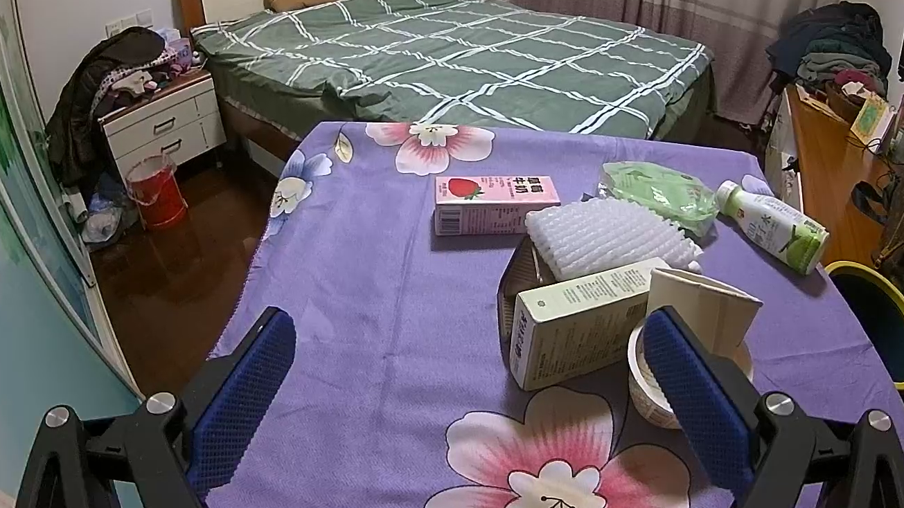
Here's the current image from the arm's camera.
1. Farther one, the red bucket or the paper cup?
the red bucket
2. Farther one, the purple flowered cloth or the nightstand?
the nightstand
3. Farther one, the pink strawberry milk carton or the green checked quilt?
the green checked quilt
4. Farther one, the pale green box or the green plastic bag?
the green plastic bag
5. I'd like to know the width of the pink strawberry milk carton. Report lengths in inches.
2.4 inches
